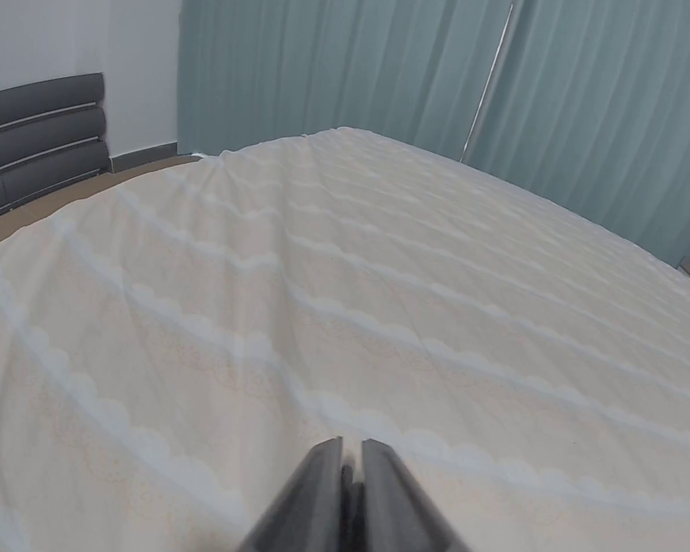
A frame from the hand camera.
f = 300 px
Out of the surface at [95, 212] and the surface at [210, 55], closest to the camera is the surface at [95, 212].
Out of the surface at [540, 251] and the surface at [523, 514], closest to the camera is the surface at [523, 514].
Out of the surface at [419, 315] and the surface at [160, 293], closest to the camera is the surface at [160, 293].
The range from the camera to the surface at [255, 408] is fourteen centimetres.
Straight-line distance, the surface at [523, 514] to the surface at [160, 293]: twenty-seven centimetres.
The distance of the surface at [95, 212] from the surface at [419, 315] is about thirty-one centimetres.
